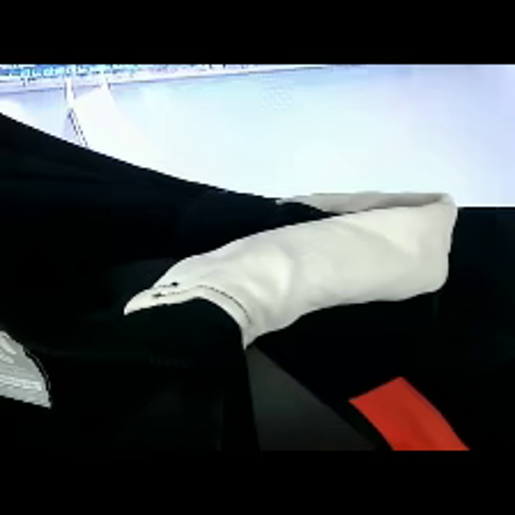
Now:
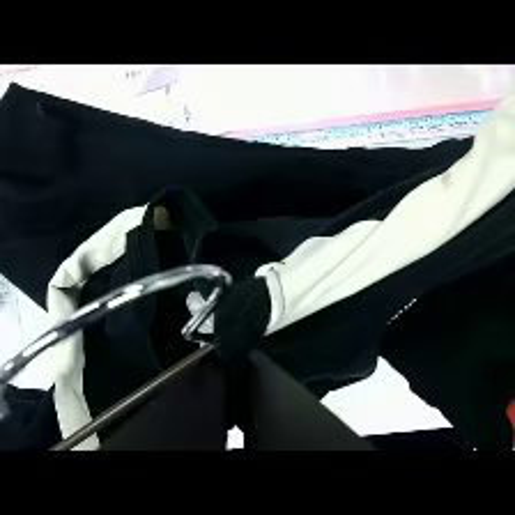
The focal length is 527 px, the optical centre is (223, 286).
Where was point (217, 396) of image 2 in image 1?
on the gripper
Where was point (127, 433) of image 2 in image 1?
on the gripper
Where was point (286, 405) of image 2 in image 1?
on the gripper
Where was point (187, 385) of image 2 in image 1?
on the gripper
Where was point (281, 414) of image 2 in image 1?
on the gripper
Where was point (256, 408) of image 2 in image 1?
on the gripper
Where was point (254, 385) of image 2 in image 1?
on the gripper
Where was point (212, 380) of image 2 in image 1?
on the gripper
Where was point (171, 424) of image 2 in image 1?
on the gripper
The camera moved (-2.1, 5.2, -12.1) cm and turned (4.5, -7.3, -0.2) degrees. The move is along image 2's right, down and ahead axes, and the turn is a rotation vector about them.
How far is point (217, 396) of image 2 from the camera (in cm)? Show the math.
In image 1: it moves with the camera, so can't triangulate
Depth ≈ 12.4 cm
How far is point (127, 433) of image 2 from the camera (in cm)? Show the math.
In image 1: it moves with the camera, so can't triangulate
Depth ≈ 10.4 cm
